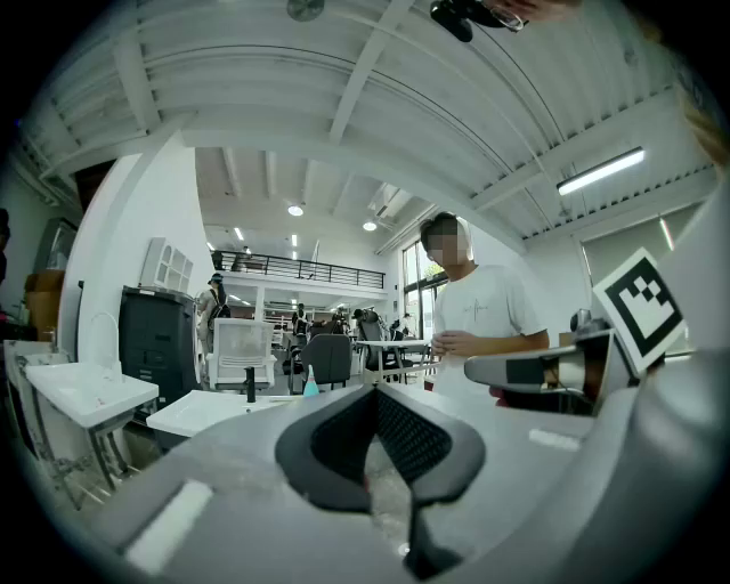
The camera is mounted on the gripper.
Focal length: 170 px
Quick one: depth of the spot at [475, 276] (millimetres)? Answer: It's 633 millimetres away.
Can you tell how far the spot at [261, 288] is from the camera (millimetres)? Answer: About 5296 millimetres.
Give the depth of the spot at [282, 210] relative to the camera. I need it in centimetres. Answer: It's about 562.4 centimetres away.
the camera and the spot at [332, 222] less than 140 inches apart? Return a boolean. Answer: False
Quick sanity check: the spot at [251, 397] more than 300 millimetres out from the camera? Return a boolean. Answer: True
